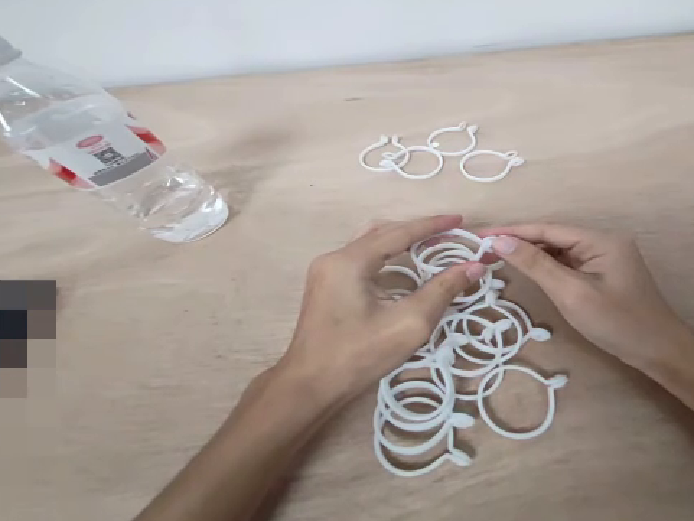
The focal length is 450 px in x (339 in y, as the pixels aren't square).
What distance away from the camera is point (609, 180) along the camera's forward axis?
329mm

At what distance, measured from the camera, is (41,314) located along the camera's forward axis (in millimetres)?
431

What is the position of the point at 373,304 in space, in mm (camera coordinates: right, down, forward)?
(15, 27, 244)

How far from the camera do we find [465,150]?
0.39 metres

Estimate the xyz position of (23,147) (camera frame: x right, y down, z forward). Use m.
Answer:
(-0.179, -0.087, 0.281)

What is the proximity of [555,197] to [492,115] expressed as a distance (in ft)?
0.45

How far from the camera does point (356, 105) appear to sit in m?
0.45

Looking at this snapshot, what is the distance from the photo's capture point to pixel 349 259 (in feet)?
0.79

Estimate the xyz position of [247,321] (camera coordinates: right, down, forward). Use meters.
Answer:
(-0.064, 0.050, 0.361)

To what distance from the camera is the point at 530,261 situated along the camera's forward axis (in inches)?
9.80

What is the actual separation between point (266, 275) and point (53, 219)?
235 mm

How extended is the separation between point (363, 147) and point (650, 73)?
330mm

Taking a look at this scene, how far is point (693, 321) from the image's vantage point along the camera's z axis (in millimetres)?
271

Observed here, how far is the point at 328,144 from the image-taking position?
0.43m

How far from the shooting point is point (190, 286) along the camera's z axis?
393 mm
